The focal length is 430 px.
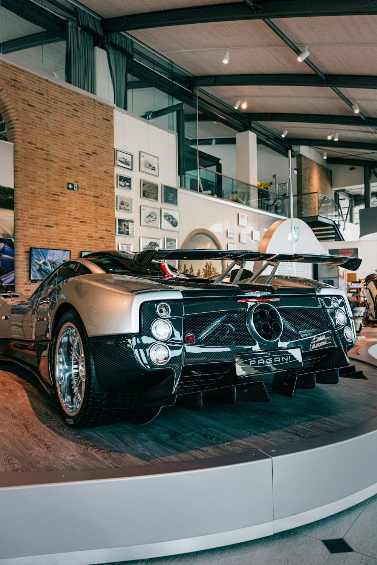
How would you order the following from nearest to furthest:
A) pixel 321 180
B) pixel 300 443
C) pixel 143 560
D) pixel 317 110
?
pixel 143 560, pixel 300 443, pixel 317 110, pixel 321 180

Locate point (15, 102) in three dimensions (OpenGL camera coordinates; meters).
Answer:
(-2.99, 3.11, -7.35)

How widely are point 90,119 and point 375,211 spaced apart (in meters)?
11.1

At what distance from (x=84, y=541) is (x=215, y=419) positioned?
3.08ft

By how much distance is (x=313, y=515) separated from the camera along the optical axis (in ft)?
5.12

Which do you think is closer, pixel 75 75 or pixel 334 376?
pixel 334 376

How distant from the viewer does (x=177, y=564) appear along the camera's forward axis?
1349 millimetres

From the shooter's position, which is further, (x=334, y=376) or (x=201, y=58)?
(x=201, y=58)

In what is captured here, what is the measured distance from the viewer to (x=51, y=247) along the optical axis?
7680 mm

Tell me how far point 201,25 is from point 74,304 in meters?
9.29

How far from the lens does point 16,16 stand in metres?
7.53

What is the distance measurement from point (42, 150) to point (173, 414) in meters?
6.79

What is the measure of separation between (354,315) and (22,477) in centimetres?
637

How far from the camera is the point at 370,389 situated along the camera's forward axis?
2742 millimetres

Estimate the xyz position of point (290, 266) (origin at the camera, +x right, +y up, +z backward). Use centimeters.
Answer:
(199, 31, -830)

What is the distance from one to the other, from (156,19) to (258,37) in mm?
2286

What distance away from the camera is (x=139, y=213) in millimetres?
9719

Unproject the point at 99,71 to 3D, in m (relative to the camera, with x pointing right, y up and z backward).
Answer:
(-1.89, 4.51, -9.07)

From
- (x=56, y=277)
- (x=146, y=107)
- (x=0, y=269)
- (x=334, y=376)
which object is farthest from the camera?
(x=146, y=107)

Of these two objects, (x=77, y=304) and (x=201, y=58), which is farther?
(x=201, y=58)

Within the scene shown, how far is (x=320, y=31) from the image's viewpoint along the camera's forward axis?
873 centimetres

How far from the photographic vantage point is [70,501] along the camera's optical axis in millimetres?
1334

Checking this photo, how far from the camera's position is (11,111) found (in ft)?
23.9
